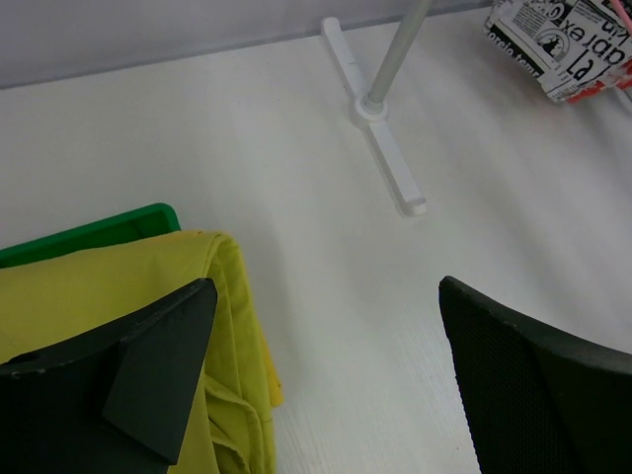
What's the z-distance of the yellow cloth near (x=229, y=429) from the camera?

That's 339mm.

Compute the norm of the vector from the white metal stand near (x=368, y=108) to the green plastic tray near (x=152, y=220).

I get 349mm.

